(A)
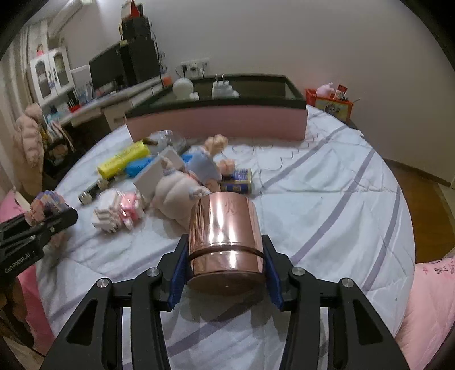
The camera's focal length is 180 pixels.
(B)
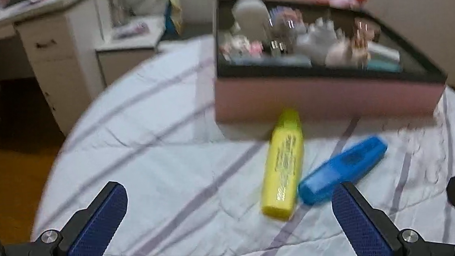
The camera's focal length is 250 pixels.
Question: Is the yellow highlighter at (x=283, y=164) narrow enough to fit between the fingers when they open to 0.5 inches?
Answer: no

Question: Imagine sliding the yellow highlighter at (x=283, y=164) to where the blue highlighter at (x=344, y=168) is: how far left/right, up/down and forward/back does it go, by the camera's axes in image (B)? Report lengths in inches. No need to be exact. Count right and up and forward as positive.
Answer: 2, 0, 0

